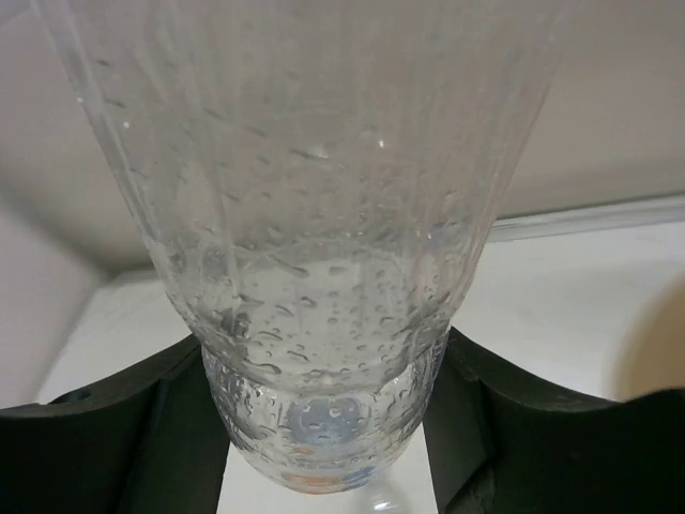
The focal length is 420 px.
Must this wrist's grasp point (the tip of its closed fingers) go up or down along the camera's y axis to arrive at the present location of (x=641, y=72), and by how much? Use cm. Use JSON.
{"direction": "up", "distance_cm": 21.4}

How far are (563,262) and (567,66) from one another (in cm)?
23.1

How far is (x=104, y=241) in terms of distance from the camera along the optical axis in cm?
90.9

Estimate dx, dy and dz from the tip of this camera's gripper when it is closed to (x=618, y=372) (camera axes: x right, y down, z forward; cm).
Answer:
(29.2, 9.8, 29.0)

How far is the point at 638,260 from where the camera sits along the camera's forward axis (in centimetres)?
50.1

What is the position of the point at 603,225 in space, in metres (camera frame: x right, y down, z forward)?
(0.339, -0.045, 0.549)

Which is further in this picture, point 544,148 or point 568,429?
point 544,148

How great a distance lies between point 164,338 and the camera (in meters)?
0.735

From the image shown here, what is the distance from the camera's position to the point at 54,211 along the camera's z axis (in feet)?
2.693

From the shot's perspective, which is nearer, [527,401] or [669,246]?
[527,401]

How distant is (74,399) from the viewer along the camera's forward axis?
74mm

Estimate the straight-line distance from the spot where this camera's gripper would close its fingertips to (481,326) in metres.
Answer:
0.421

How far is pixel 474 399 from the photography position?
0.235 ft

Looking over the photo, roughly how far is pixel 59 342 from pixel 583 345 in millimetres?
884

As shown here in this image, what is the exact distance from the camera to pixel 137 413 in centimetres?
6.8

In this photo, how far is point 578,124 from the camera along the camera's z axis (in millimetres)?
494

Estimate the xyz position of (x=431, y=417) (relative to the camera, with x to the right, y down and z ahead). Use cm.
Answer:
(2.3, 4.1, 11.0)

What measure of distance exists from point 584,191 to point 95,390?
0.626 metres

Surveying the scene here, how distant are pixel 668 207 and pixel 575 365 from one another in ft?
0.827

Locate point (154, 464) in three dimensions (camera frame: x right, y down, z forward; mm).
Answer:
(-33, 36, 73)

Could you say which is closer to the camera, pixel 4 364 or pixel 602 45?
pixel 602 45

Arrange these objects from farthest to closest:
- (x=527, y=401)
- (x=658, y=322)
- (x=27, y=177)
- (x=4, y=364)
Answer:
1. (x=27, y=177)
2. (x=4, y=364)
3. (x=658, y=322)
4. (x=527, y=401)

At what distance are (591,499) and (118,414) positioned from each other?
0.208 ft

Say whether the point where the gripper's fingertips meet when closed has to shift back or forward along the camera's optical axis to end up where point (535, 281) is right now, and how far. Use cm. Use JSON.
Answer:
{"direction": "forward", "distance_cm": 38.6}

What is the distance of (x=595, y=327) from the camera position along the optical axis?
475mm

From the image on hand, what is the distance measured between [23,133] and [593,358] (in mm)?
894

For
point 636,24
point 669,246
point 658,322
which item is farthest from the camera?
point 669,246
